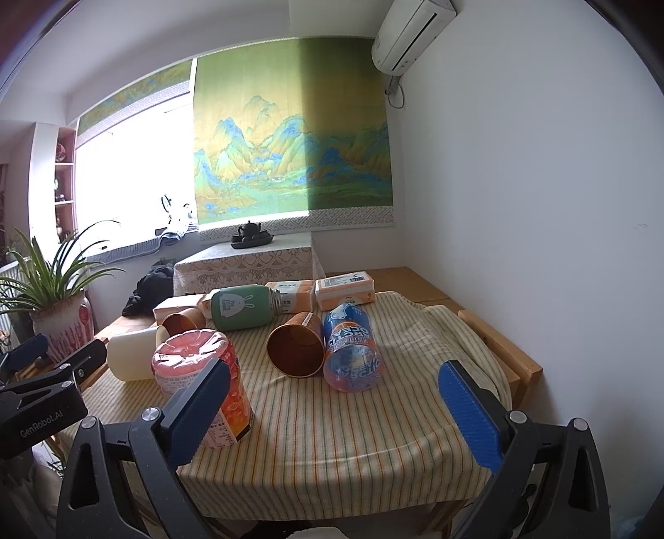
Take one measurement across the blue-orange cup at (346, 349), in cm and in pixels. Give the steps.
True span ≈ 5.9 cm
Edge pixels: (325, 356), (375, 340)
Span in the image = √((375 - 325)² + (356 - 340)²) = 52 px
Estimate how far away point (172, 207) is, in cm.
225.1
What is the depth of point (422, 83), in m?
1.11
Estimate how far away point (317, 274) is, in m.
1.18
